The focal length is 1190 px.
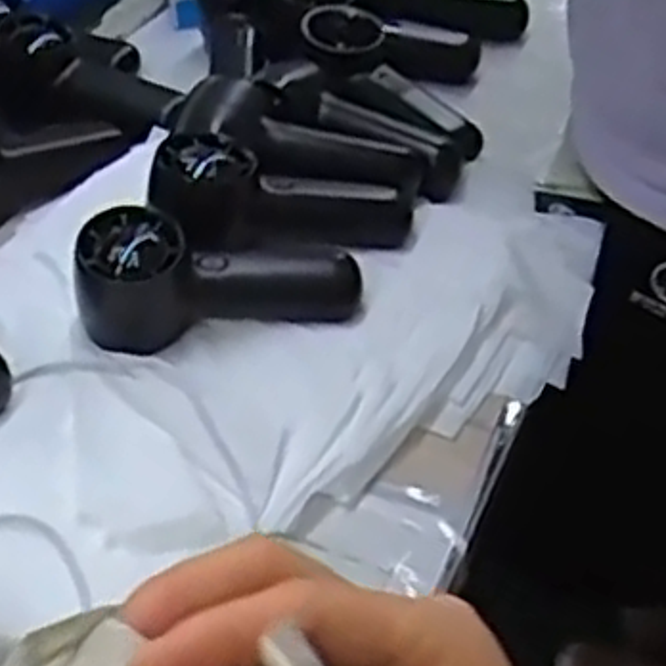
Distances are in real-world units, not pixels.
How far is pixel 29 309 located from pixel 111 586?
20.2cm

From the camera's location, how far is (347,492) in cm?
57.4

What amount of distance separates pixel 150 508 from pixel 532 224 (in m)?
0.30

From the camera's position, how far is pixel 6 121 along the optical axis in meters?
0.84

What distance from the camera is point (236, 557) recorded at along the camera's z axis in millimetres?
261

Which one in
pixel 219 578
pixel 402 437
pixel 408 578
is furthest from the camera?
pixel 402 437

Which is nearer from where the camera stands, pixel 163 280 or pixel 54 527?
pixel 54 527

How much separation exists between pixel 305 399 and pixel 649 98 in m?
0.26

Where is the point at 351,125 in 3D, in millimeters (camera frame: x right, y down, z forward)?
(11, -132, 757)

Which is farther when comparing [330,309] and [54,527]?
[330,309]

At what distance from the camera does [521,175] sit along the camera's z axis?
79.1cm

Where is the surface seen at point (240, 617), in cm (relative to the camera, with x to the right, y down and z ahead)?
(-1.9, 5.6, 23.9)

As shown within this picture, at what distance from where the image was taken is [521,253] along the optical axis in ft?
2.27

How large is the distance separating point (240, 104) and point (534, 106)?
0.838 ft

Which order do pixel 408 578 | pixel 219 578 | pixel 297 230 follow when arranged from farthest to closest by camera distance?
pixel 297 230 → pixel 408 578 → pixel 219 578

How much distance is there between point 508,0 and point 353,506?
534mm

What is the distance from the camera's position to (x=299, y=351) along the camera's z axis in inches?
24.84

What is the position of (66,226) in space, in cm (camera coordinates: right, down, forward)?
(-16.7, -6.6, 73.3)

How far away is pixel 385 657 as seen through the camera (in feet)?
0.83

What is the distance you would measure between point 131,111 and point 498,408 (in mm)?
366

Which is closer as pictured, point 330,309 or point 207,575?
point 207,575

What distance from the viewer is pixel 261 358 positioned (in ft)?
2.05

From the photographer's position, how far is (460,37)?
2.902 feet
